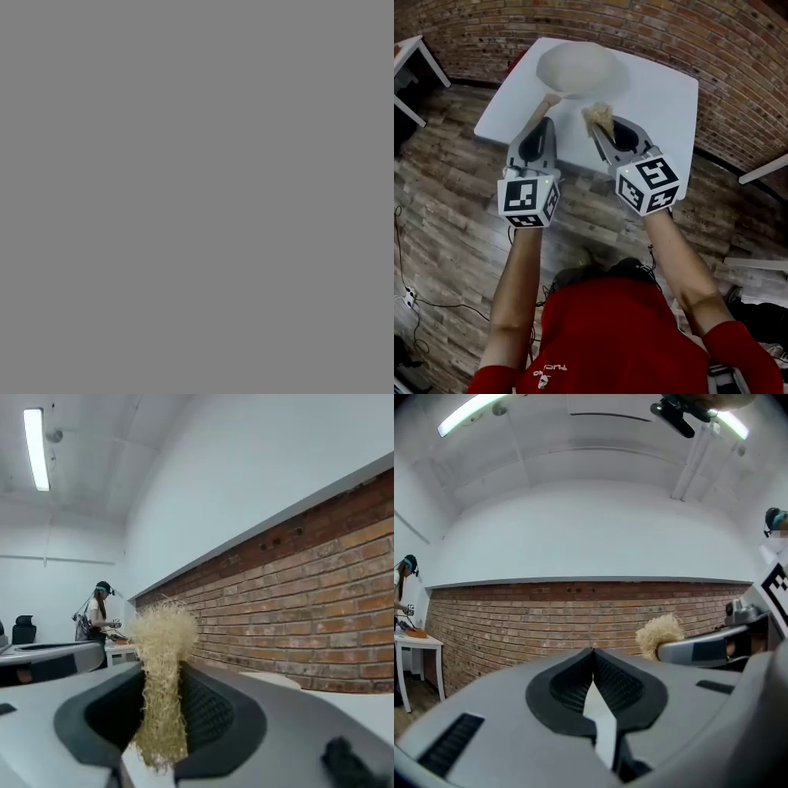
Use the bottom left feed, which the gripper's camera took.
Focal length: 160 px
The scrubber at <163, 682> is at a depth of 0.3 feet.
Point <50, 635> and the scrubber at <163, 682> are 9.1 feet apart.
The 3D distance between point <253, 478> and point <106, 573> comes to 8.6 feet.
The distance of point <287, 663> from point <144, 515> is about 6.9 feet.
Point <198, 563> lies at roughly 3.6 feet from the camera.
